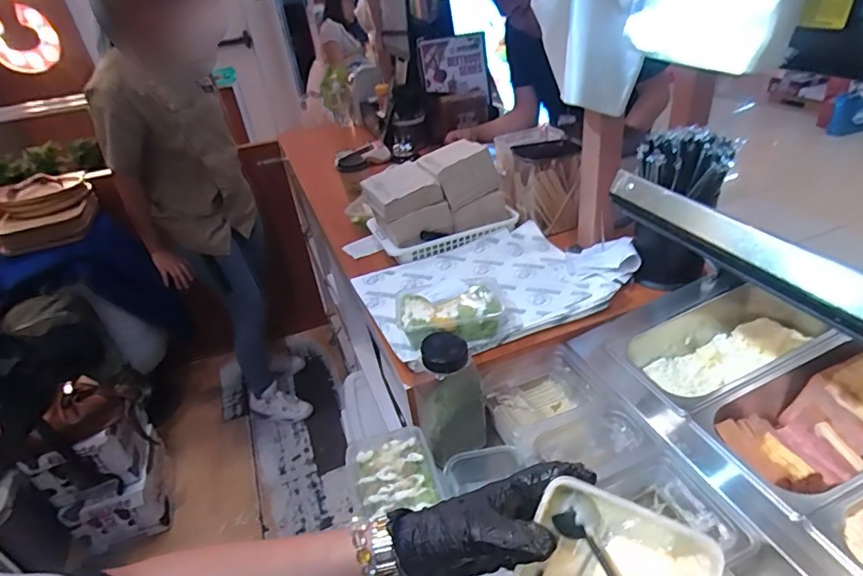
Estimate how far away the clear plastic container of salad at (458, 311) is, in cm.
83.7
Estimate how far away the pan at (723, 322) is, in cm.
79.3
